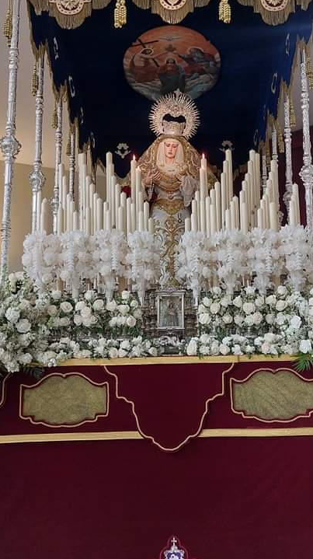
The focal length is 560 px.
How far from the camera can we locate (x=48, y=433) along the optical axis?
126 inches

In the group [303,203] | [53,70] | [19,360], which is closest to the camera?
[19,360]

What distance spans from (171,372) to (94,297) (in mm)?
721

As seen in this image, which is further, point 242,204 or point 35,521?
point 242,204

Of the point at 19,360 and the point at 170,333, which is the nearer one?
the point at 19,360

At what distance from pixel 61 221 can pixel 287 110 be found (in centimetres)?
249

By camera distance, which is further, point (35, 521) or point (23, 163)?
point (23, 163)

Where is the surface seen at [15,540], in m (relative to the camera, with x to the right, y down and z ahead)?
(-0.78, 1.44, 3.13)

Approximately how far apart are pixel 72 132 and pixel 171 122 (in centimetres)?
118

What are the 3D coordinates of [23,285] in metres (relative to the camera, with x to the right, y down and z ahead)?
(-0.79, 0.04, 3.36)

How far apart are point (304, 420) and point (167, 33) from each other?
3.65 m

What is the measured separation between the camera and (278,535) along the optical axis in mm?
3143

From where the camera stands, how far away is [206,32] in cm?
498

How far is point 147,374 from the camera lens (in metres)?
3.21

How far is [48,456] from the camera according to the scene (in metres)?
3.22

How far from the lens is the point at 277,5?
3948 millimetres

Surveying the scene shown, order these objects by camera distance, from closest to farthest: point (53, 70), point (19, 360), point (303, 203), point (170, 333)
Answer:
point (19, 360)
point (170, 333)
point (53, 70)
point (303, 203)

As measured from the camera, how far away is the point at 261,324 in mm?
3473

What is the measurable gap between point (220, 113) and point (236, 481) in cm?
429

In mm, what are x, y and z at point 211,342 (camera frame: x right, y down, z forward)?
(329, 375, 3331)

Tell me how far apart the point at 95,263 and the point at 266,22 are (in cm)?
227

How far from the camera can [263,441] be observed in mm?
3232

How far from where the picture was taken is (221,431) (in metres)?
3.19
